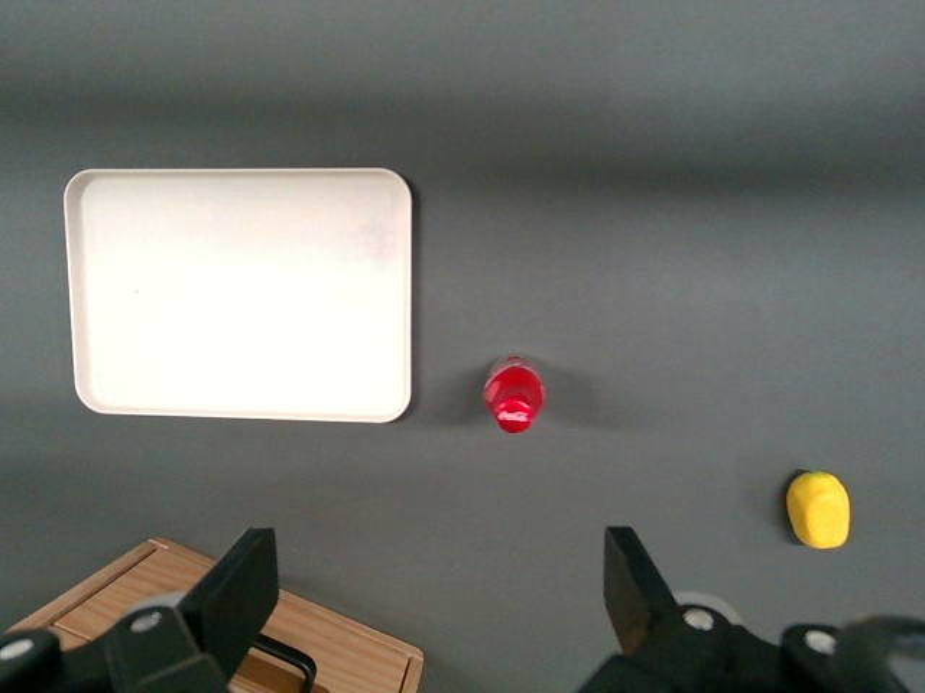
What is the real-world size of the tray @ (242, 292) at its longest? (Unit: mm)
379mm
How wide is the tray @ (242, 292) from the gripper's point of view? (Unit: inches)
10.5in
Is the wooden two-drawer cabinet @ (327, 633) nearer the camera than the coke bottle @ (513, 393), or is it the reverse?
The coke bottle
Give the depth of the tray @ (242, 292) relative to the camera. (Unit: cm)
59.9cm
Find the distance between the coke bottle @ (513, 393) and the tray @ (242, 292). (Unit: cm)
33.9cm
